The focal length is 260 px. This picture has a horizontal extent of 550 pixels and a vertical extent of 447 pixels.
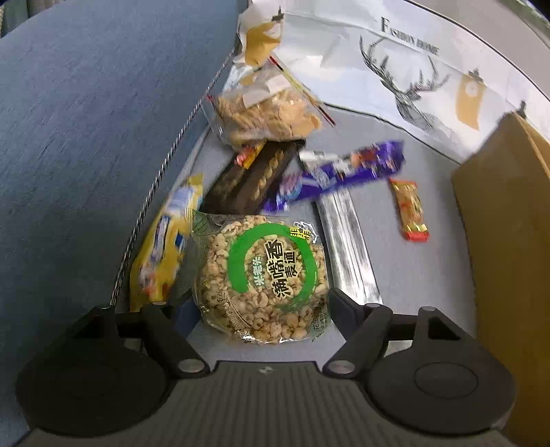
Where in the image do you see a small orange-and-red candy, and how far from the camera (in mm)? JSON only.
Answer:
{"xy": [409, 209], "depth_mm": 219}

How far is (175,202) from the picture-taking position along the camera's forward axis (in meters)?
0.179

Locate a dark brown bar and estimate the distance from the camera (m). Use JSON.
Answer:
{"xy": [254, 178], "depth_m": 0.208}

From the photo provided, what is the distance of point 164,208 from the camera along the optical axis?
0.573 ft

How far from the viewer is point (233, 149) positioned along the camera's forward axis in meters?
0.245

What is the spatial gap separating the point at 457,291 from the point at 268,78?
265mm

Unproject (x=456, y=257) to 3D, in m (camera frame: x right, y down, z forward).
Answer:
(0.197, 0.029, 0.213)

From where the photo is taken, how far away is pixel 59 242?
8.0cm

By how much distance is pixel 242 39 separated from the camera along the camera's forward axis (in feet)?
0.939

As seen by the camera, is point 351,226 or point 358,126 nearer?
point 351,226

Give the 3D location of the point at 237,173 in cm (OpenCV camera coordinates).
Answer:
(-2.5, -4.8, 21.1)

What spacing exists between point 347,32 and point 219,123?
0.964ft

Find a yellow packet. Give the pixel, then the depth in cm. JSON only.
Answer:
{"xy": [161, 251], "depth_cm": 15.7}

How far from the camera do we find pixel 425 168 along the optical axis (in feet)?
0.863

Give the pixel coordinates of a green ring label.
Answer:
(261, 274)

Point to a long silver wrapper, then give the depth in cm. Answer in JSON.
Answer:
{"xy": [347, 247], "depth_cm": 19.7}

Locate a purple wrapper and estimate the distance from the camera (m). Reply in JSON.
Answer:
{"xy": [340, 172], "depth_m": 0.174}

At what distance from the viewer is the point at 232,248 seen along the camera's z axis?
133mm

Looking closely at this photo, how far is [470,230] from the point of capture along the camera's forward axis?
22.1 cm

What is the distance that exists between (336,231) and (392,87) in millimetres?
324

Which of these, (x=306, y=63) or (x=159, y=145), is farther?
(x=306, y=63)

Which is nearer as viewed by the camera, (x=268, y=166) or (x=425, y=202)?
(x=268, y=166)

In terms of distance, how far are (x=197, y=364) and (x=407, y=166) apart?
0.286 metres
